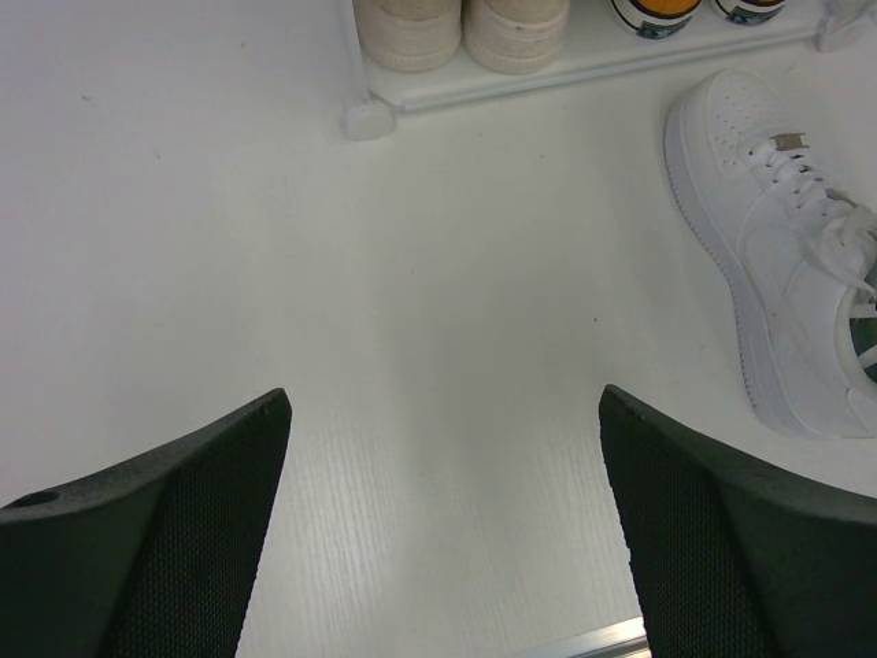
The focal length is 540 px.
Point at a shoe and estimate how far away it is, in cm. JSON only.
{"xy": [513, 34], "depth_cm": 39.0}
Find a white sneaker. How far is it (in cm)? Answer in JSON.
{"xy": [792, 246], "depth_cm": 33.3}
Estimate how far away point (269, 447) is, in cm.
13.1
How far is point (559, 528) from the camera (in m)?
0.37
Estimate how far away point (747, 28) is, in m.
0.44
